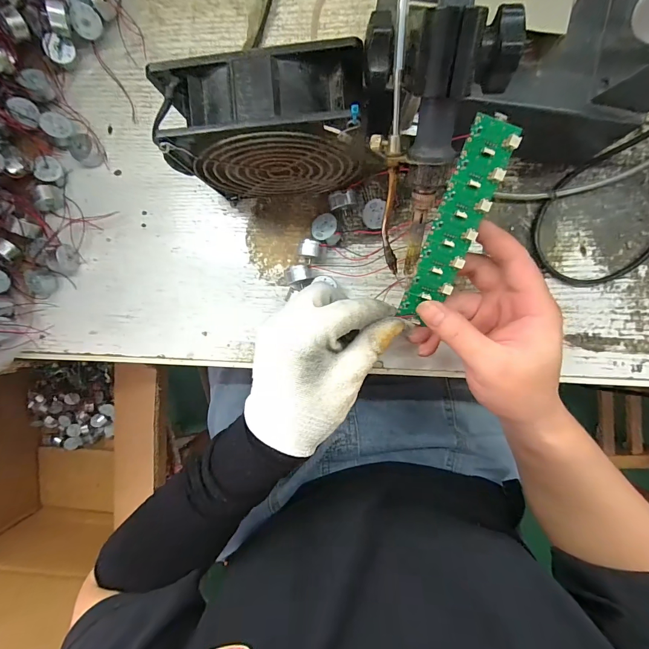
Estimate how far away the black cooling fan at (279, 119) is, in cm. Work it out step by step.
Opposite edges: (152, 136), (361, 109)
Physical span ≈ 14.7 cm
Apparent span = √((361 − 152)² + (136 − 109)²) = 211 px
Focal length ≈ 340 px
Depth = focal length × physical span ÷ apparent span = 340 × 14.7 ÷ 211 = 23.7 cm
